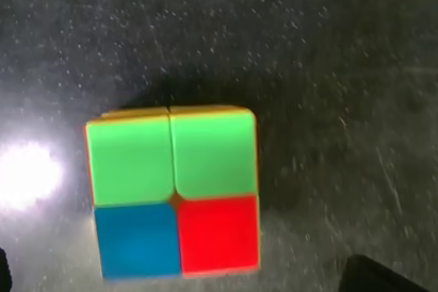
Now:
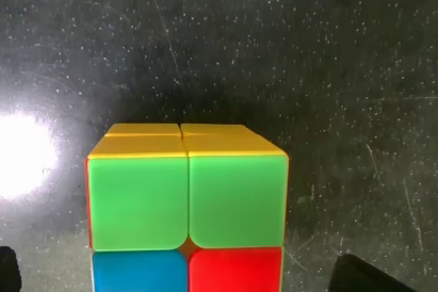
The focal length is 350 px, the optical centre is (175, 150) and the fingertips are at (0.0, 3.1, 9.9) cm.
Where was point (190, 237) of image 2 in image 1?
[176, 189]
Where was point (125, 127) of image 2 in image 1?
[120, 110]
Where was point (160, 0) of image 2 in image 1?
[144, 0]
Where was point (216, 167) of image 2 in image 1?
[194, 125]
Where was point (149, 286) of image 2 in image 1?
[145, 235]
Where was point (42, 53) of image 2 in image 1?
[45, 53]
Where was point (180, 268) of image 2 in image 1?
[170, 218]
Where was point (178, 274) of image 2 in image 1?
[168, 224]
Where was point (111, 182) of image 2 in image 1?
[106, 144]
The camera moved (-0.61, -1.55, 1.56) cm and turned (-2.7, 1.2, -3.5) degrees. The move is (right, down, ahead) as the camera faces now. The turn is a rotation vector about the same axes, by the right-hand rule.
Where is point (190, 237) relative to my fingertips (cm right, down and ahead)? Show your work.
Match in image 1: (176, 189)
Lens distortion: small
Without the rotation = (176, 189) rotated by (2.7, -1.2, 3.5) degrees = (167, 172)
Parallax in y = 172 - 237 = -65 px
Pixels from centre = 172 - 150 = 22 px
Depth = (focal length * move down - pixels from centre * move ahead) / parallax = (350 * (-1.55) - 22 * 1.56) / (-65) = (-542.5 - 34.32) / (-65) = -576.82 / (-65) = 8.9 cm
Right of the camera = (x - centre x) * depth / focal length = (190 - 175) * 8.9 / 350 = 0.4 cm
Down from the camera = (y - centre y) * depth / focal length = (237 - 150) * 8.9 / 350 = 2.2 cm
Offset = (right, down, depth) - fingertips = (0.4, 2.2, 8.9) - (0.0, 3.1, 9.9) = (0.4, -0.9, -1.0) cm
If I closed now, would that point be between the fingertips? maybe
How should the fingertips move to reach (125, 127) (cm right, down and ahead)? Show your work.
Match in image 1: (120, 110)
Lens distortion: small
Without the rotation = (120, 110) rotated by (2.7, -1.2, 3.5) degrees = (115, 89)
Parallax in y = 89 - 127 = -38 px
Pixels from centre = 89 - 150 = -61 px
Depth = (focal length * move down - pixels from centre * move ahead) / parallax = (350 * (-1.55) - (-61) * 1.56) / (-38) = (-542.5 - (-95.16)) / (-38) = -447.34 / (-38) = 11.8 cm
Right of the camera = (x - centre x) * depth / focal length = (125 - 175) * 11.8 / 350 = -1.7 cm
Down from the camera = (y - centre y) * depth / focal length = (127 - 150) * 11.8 / 350 = -0.8 cm
Offset = (right, down, depth) - fingertips = (-1.7, -0.8, 11.8) - (0.0, 3.1, 9.9) = (-1.7, -3.9, 1.9) cm
If I closed now, would that point be between the fingertips? no
